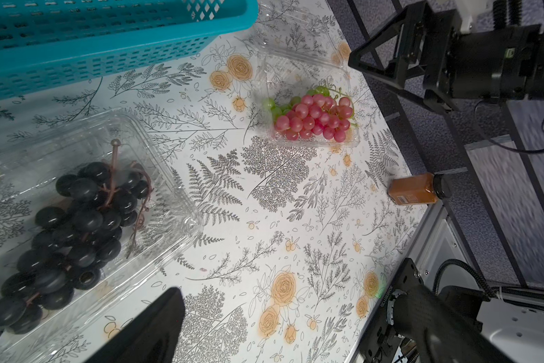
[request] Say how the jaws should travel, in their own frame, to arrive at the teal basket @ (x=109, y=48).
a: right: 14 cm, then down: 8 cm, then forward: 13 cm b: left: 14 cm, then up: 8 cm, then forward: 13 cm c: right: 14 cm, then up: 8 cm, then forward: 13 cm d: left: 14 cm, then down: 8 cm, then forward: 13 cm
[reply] b: left: 14 cm, then up: 8 cm, then forward: 13 cm
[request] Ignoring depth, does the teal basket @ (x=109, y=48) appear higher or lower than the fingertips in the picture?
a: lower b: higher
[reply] b: higher
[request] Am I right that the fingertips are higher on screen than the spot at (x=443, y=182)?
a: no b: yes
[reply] a: no
